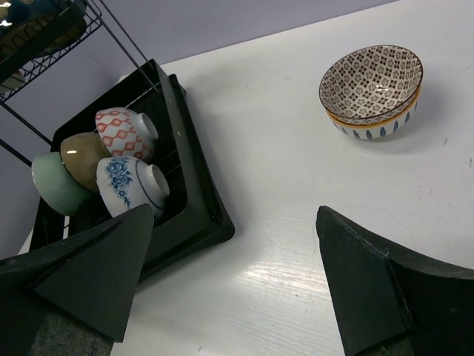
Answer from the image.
Query: Looking at this photo, what's the depth of the mint green bowl at (56, 187), in centimetres? Reply in plain English.
Result: Looks like 45.0 cm.
Query: I need the length of the mint green bowl at (56, 187). (in centimetres) Reply in plain English.
Result: Roughly 10.5 cm.
